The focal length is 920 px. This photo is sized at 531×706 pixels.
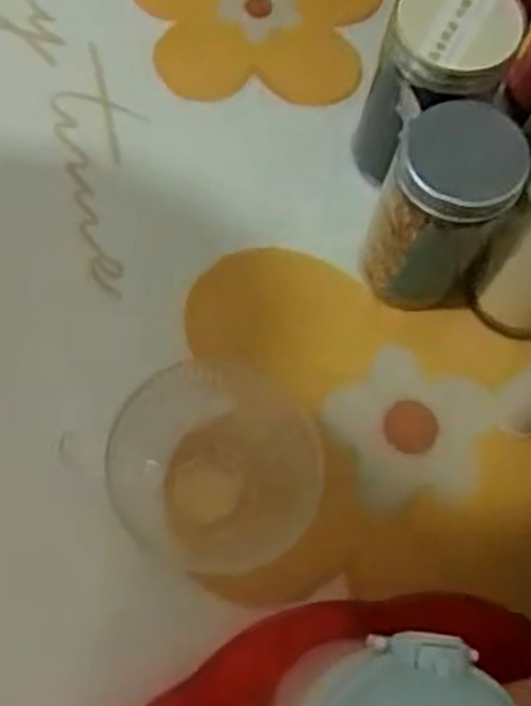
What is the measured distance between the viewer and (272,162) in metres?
0.566

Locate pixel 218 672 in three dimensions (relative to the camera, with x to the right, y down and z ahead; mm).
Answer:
(-23, 150, 436)

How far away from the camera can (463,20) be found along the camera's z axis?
462 mm

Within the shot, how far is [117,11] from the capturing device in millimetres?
603

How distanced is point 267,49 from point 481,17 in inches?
6.77

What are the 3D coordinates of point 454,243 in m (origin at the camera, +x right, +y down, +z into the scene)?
(0.099, -0.058, 0.505)

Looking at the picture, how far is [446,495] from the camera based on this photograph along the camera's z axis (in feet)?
1.665

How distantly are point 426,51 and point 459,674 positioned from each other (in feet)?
0.968

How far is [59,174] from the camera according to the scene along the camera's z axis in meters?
0.550

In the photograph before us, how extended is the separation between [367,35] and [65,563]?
39.3cm

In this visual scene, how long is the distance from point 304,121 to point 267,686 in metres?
0.333

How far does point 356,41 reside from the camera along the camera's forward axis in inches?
23.56

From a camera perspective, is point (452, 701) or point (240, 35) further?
point (240, 35)

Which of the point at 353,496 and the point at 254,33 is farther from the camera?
the point at 254,33

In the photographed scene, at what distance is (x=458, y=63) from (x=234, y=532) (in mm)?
255

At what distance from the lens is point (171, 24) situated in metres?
0.600

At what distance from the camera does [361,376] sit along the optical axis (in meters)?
0.531

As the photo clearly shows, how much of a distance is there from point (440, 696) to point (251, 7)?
0.464m

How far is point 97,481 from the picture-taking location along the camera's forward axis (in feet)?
1.926

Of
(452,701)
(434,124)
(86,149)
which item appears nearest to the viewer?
(452,701)

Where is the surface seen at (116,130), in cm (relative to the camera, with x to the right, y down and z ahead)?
(-9.3, -13.9, 56.5)

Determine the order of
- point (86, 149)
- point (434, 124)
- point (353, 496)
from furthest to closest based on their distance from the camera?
point (86, 149), point (353, 496), point (434, 124)

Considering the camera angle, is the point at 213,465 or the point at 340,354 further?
the point at 340,354
